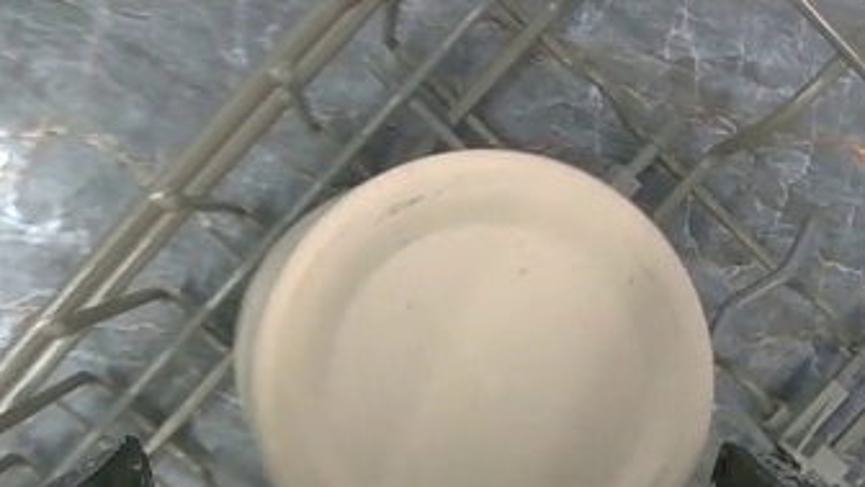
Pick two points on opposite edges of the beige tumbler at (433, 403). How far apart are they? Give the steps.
True size: about 6.1 cm
Edge pixels: (265, 470), (699, 300)
Apparent size = sqrt((699 - 265)^2 + (470 - 300)^2) = 466 px
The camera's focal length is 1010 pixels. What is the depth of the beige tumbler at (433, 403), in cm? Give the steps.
Distance from the camera = focal length * true size / apparent size = 1010 * 6.1 / 466 = 13.2 cm
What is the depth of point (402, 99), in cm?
26.4
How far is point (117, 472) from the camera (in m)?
0.136
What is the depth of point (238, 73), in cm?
26.3
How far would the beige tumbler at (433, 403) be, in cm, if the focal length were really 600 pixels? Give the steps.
Distance from the camera = focal length * true size / apparent size = 600 * 6.1 / 466 = 7.9 cm
